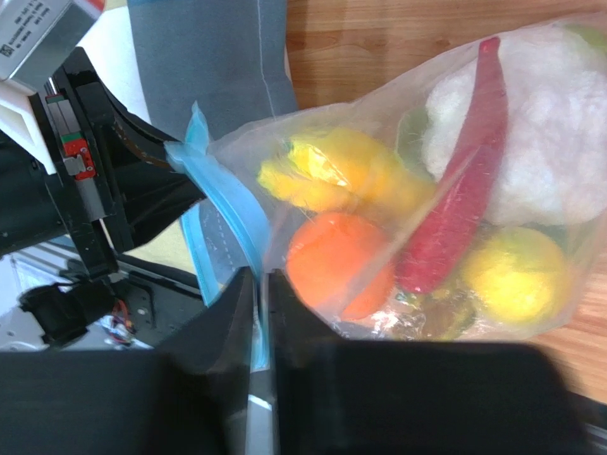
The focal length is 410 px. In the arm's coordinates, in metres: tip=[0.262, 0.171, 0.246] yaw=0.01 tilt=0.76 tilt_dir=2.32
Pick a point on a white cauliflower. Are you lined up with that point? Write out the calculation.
White cauliflower: pixel (572, 127)
Where the gripper would land if lowered vertically: (414, 163)
Error right in the picture: about 0.098 m
Error up in the picture: about 0.035 m
Picture right, in the arm's axes = (cos(yaw), sin(yaw)) = (cos(0.01), sin(0.01)) = (1.000, 0.010)
Picture up, in the arm's axes = (-sin(yaw), cos(yaw)) = (-0.010, 1.000)
Move = error right * picture right + error up * picture up = 0.098 * (1.000, 0.010) + 0.035 * (-0.010, 1.000) = (0.098, 0.036) m
New position = tip + move = (0.262, 0.171) + (0.098, 0.036) = (0.360, 0.207) m
Distance to move = sqrt(0.098^2 + 0.036^2) = 0.104 m
Lined up (within 0.02 m)? 0.104 >= 0.02, so no
